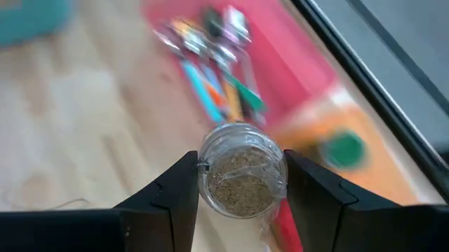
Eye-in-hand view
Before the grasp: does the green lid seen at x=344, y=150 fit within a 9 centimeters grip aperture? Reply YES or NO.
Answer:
YES.
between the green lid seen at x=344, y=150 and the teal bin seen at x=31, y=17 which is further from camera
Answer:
The teal bin.
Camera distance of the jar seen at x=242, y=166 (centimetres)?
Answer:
9.1 centimeters.
